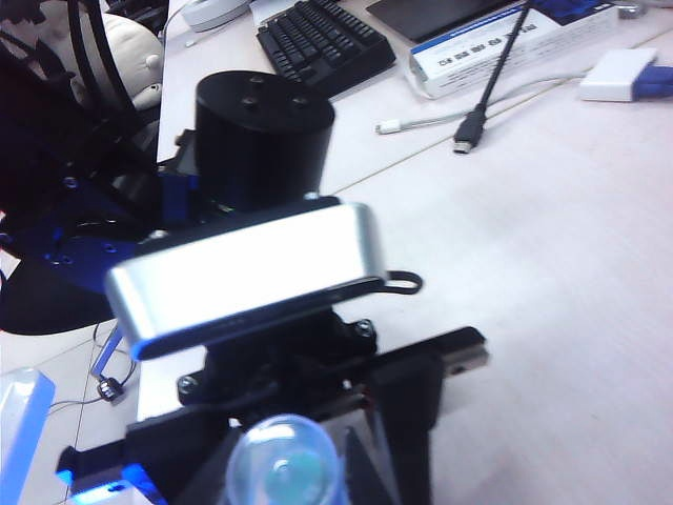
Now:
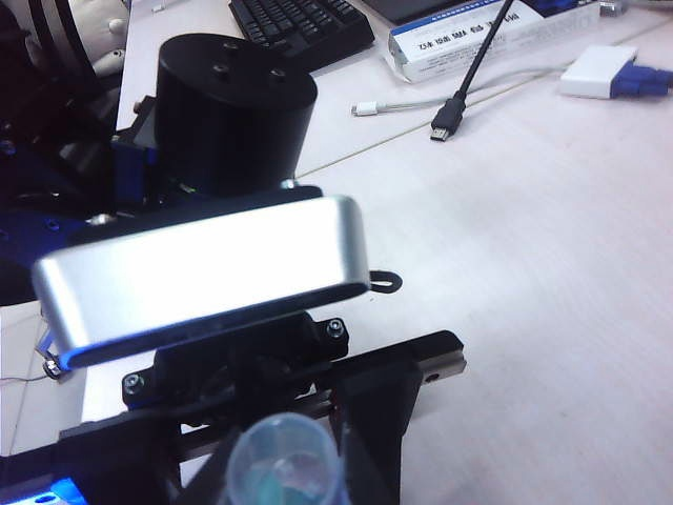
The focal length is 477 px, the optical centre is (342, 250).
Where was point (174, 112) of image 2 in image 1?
[207, 142]
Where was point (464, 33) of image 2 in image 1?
[482, 46]
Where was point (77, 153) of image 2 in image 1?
[127, 183]
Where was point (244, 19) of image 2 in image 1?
[271, 49]
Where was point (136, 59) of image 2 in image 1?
[172, 93]
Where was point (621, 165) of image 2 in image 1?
[644, 166]
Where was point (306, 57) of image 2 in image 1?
[331, 81]
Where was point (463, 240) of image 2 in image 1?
[487, 247]
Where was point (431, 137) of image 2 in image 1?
[454, 150]
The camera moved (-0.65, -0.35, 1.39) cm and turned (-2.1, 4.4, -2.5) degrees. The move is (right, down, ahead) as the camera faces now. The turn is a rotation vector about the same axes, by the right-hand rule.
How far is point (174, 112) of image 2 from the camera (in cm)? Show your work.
In image 1: (207, 142)
Lens distortion: small
Corrected for the turn = (207, 142) rotated by (2.1, -4.4, 2.5) degrees = (170, 114)
Disparity in x = 170 - 174 = -4 px, too small to triangulate
Depth ~ 16.9 cm
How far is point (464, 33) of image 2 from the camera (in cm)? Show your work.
In image 1: (482, 46)
Lens distortion: small
Corrected for the turn = (482, 46) rotated by (2.1, -4.4, 2.5) degrees = (454, 35)
Disparity in x = 454 - 464 = -10 px
Pixels from centre = 454 - 342 = 112 px
Depth = (focal length * move right - pixels from centre * move ahead) / disparity = (477 * (-0.65) - 112 * 1.39) / (-10) = (-310.05 - 155.68) / (-10) = -465.73 / (-10) = 46.6 cm
